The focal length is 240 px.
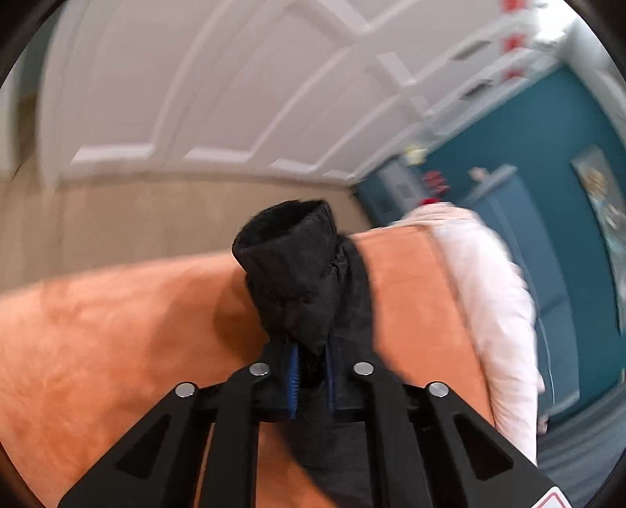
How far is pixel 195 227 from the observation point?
2.606ft

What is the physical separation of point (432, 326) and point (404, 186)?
124.4 centimetres

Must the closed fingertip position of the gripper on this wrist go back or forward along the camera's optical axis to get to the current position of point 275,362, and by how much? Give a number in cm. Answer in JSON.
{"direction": "back", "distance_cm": 4.8}

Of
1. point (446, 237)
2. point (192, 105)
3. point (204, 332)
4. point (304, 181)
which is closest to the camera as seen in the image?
point (204, 332)

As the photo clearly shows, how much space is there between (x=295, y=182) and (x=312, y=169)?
12.2 cm

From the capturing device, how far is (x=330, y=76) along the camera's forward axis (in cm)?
64.8

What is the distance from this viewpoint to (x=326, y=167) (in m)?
1.289

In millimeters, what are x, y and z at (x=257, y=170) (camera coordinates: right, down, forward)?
(-257, -431, 1039)

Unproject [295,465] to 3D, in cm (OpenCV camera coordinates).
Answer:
(-1.4, 16.2, 14.4)

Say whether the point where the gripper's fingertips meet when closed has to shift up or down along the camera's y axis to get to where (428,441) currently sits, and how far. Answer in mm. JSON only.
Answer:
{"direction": "down", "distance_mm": 18}

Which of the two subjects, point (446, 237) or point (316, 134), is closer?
point (446, 237)

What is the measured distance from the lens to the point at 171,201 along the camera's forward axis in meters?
0.770

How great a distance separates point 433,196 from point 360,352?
1.677 metres

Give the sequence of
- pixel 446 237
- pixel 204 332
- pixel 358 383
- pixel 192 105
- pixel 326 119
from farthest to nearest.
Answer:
pixel 326 119
pixel 446 237
pixel 192 105
pixel 204 332
pixel 358 383

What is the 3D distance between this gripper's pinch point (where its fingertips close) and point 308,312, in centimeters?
3.6

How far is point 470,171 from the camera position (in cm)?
136.4

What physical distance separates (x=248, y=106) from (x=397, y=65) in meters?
0.591

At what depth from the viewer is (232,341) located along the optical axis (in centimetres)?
17.3

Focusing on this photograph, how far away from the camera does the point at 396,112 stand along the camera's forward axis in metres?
0.984

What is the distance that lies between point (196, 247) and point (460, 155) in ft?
5.801

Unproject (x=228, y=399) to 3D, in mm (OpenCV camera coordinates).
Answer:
(-25, 39, 59)

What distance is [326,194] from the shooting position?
57.93 inches

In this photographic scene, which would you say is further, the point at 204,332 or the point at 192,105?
the point at 192,105

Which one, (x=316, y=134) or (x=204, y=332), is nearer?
(x=204, y=332)

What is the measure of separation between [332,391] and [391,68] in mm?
1039

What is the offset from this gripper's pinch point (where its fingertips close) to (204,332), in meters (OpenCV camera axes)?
(-0.081, 0.016, 0.032)

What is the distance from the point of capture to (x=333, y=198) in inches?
58.80
